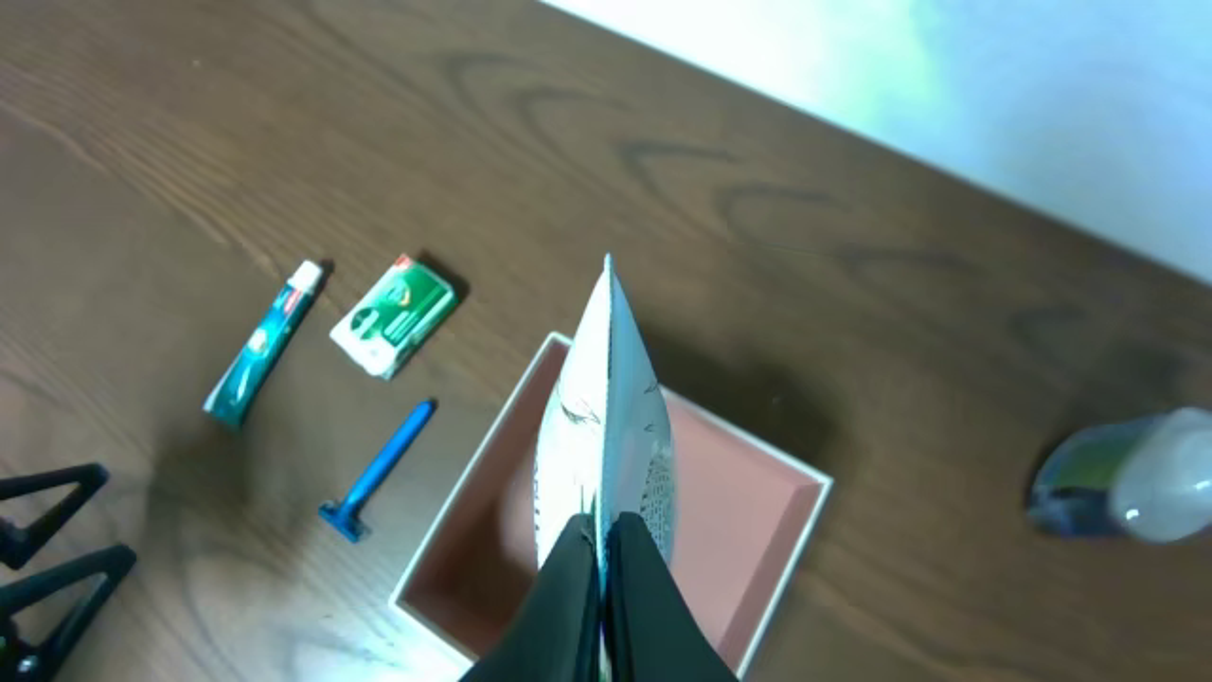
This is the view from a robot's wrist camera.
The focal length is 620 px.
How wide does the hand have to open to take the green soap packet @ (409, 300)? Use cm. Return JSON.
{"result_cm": 5.6}
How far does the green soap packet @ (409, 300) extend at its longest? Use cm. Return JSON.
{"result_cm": 9.0}
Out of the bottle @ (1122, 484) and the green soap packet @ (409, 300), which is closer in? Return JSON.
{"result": "bottle"}
